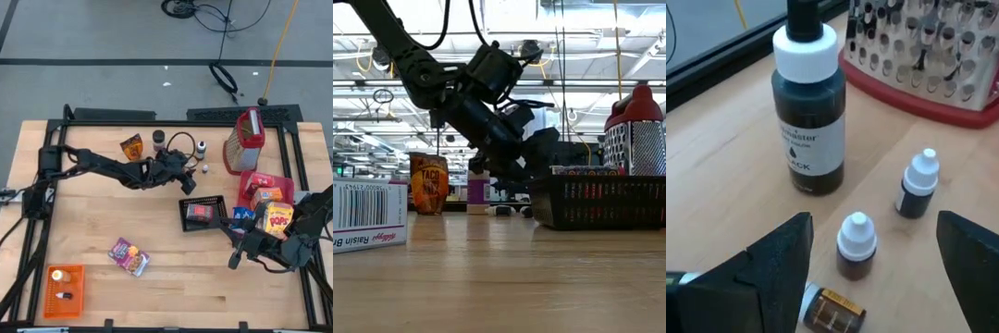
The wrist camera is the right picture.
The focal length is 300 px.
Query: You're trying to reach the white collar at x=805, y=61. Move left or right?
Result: Pretty sure it's left.
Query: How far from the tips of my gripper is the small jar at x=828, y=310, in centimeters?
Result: About 4.8 cm straight-line.
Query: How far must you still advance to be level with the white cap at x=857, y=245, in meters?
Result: 0.012 m.
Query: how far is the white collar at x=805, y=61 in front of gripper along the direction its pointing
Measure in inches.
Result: Around 1.2 in to go.
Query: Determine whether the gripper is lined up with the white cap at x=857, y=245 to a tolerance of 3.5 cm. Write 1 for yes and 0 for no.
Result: 1
